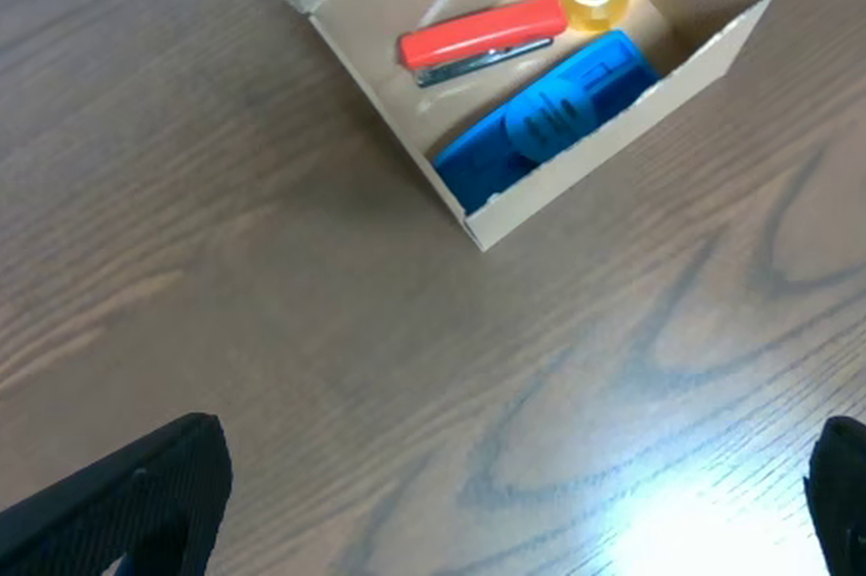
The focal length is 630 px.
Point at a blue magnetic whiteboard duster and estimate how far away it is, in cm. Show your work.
Pixel: (596, 82)
Edge pixels: (448, 187), (641, 52)
Size in the image = sqrt((641 - 448)^2 + (187 - 52)^2) = 236 px
Real size ≈ 14.1 cm
Distance from the camera = focal length * real size / size in the image = 630 * 14.1 / 236 = 37.6 cm
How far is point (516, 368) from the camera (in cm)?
37.1
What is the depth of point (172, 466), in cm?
8.2
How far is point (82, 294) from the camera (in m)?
0.395
